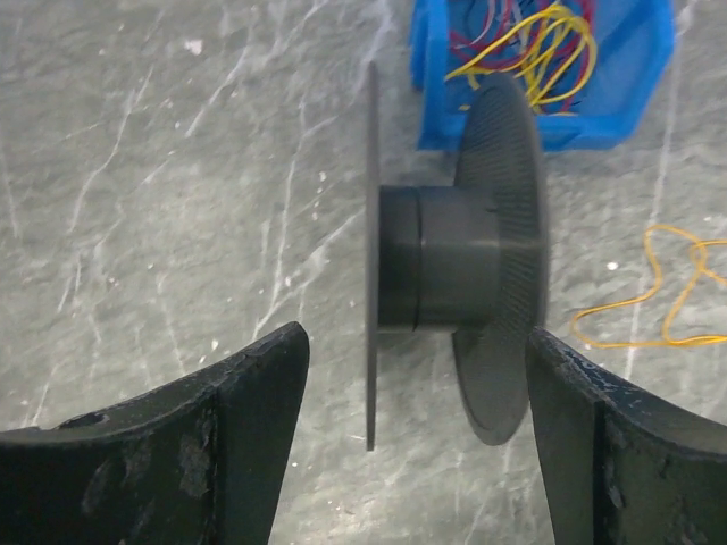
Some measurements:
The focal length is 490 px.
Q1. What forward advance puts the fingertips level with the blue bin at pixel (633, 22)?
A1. approximately 25.4 centimetres

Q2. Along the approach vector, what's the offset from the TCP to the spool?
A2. approximately 8.9 centimetres

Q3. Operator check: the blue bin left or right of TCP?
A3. right

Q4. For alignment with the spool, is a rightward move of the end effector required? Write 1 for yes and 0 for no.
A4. 1

